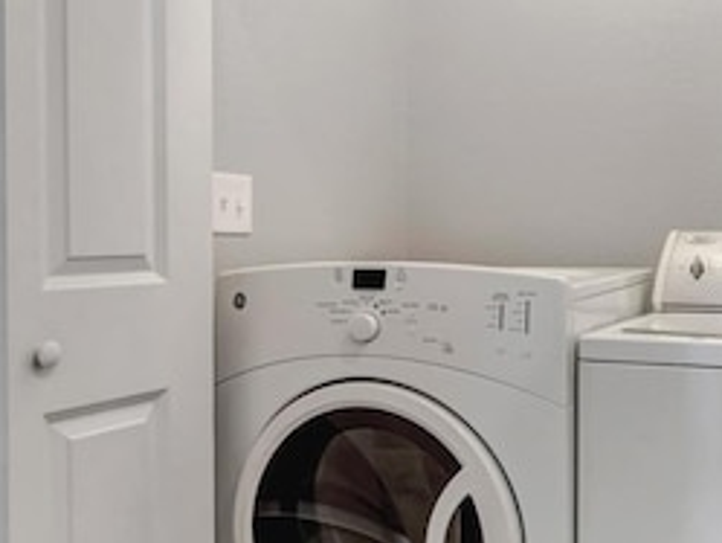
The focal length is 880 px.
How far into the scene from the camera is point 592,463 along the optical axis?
135 cm

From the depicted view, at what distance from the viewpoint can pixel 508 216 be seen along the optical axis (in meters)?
2.31

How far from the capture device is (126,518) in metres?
1.47

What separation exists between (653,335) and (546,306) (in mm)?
183

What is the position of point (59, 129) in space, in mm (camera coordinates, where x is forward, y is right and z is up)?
(1339, -402, 201)

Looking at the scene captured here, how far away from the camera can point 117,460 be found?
1.45 m

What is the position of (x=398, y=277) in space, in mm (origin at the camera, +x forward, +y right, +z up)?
(1514, 72, -8)

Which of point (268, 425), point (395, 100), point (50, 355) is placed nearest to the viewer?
point (50, 355)

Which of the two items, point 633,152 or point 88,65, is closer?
point 88,65

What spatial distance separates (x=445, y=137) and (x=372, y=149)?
21 cm

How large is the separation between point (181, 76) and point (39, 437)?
59cm

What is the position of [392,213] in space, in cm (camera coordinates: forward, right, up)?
(243, 10, 16)

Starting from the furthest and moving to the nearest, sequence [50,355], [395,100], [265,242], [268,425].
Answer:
[395,100] > [265,242] > [268,425] > [50,355]

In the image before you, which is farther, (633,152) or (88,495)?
(633,152)

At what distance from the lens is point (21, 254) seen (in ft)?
4.20

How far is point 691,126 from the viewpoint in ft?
6.63

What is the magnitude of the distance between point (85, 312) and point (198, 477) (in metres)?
0.39

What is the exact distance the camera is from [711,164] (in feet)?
6.55

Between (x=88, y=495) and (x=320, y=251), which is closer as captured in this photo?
(x=88, y=495)

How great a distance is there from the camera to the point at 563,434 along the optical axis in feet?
4.49

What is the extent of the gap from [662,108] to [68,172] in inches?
53.8

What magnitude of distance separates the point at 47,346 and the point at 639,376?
2.75 feet

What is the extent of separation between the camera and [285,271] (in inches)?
64.1
